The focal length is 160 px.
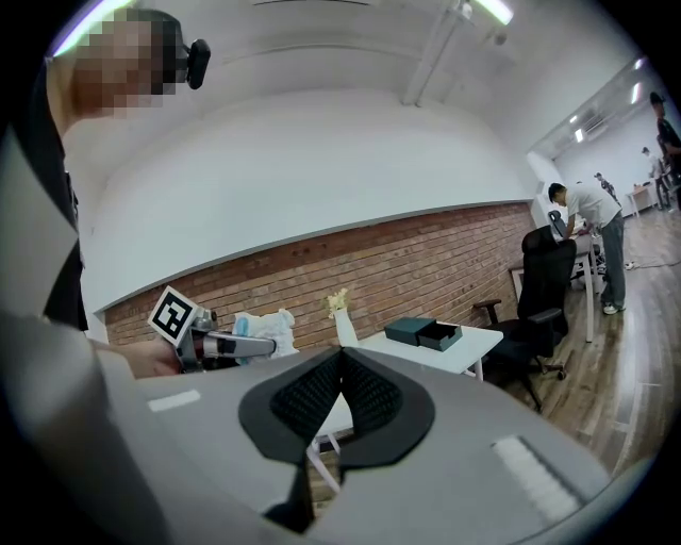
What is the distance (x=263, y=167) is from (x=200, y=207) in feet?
1.601

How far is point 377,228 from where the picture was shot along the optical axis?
1067 millimetres

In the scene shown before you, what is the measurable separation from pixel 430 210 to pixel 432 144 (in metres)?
0.762

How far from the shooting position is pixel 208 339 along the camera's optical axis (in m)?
0.178

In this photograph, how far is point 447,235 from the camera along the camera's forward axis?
1.134m

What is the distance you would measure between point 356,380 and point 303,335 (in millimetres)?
909

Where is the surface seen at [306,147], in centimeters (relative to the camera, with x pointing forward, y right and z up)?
(95.5, -25.9, 86.3)

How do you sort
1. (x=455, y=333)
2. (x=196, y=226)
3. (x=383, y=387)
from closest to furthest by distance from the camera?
(x=383, y=387)
(x=455, y=333)
(x=196, y=226)

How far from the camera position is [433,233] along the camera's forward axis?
1119mm

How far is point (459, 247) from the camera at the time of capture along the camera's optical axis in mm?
1132

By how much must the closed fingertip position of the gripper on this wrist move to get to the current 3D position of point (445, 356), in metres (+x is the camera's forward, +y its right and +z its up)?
(0.352, 0.356, -0.244)

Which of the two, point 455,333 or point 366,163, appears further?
point 366,163

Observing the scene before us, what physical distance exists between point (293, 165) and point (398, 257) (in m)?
0.931

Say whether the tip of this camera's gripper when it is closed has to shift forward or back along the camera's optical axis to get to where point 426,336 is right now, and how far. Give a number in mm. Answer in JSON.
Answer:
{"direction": "forward", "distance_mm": 461}

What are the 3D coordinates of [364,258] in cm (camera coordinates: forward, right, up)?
(102.1, 13.3, 7.5)

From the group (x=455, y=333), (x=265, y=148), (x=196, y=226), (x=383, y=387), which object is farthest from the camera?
(x=265, y=148)

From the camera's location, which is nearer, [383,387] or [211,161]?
[383,387]

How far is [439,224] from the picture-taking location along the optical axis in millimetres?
1143

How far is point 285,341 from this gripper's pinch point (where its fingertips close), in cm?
18.1

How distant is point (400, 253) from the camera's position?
3.467 feet

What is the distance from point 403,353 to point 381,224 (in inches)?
32.36

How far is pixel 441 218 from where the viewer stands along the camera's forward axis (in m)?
1.153

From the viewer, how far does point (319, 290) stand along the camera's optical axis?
0.955 m

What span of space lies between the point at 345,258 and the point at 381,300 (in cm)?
35.4

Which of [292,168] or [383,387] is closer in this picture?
[383,387]

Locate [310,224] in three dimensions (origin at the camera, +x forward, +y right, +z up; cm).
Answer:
(87.1, -18.9, 25.7)

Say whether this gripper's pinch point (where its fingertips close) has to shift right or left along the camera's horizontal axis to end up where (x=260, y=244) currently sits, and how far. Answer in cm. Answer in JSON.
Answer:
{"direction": "left", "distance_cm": 45.4}
